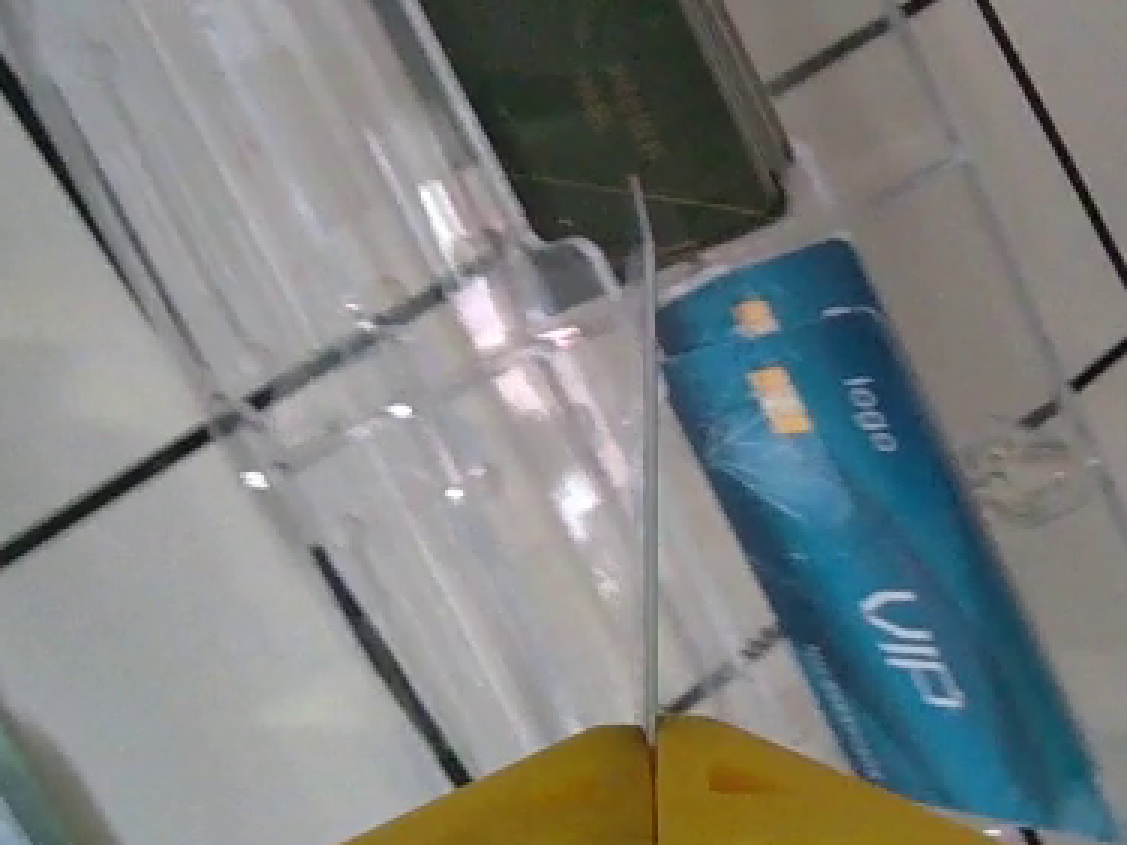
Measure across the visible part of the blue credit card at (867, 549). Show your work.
Physical span ≈ 9.4 cm
Endpoints: (736, 269), (992, 817)
Span in the image = √((992 − 736)² + (817 − 269)²) = 605 px
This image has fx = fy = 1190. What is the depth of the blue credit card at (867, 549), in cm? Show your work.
Depth = focal length × physical span / span in the image = 1190 × 9.4 / 605 = 18.5 cm
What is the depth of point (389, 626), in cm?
22.8
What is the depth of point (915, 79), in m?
0.278
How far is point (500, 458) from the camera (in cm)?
23.7
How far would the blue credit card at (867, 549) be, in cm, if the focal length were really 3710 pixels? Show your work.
Depth = focal length × physical span / span in the image = 3710 × 9.4 / 605 = 57.6 cm
